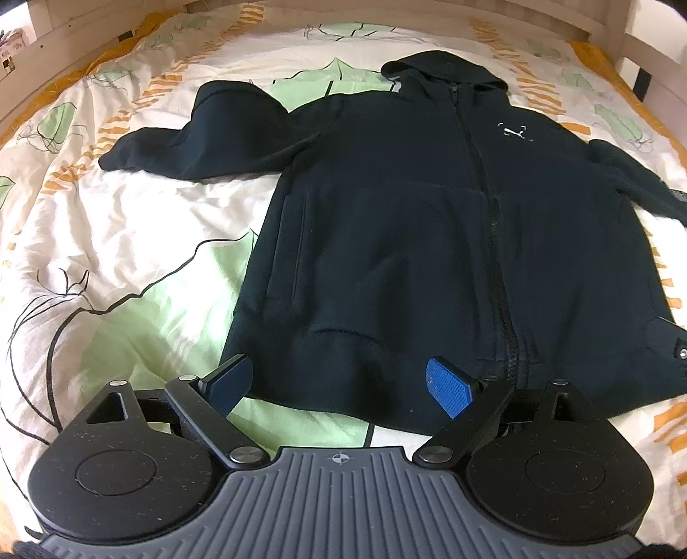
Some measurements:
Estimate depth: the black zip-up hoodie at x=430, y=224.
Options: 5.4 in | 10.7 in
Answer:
10.7 in
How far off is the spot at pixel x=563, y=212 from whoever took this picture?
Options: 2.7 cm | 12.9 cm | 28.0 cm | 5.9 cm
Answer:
28.0 cm
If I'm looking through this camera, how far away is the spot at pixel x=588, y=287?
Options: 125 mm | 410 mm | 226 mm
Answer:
226 mm
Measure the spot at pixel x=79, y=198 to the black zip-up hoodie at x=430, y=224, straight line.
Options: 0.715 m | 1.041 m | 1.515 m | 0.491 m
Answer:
0.491 m
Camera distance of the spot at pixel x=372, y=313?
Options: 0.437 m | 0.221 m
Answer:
0.221 m
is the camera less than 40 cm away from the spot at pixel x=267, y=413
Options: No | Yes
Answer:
Yes
